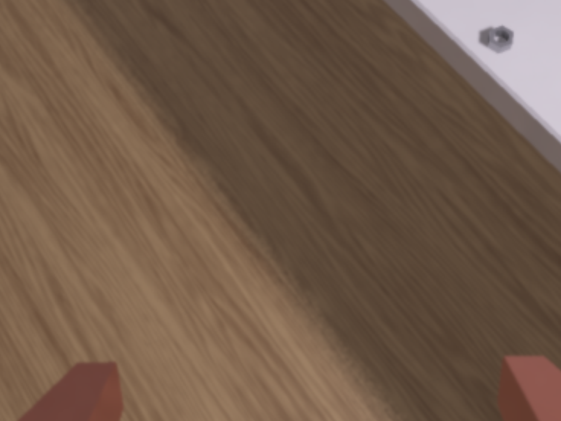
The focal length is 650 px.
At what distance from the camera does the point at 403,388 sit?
3.608 ft

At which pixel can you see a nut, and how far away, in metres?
[505,35], 0.365 metres

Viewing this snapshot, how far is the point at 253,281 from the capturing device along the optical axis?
1184 millimetres

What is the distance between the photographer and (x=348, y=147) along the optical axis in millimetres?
1237

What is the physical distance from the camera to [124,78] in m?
1.34

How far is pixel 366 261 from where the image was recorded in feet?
3.83
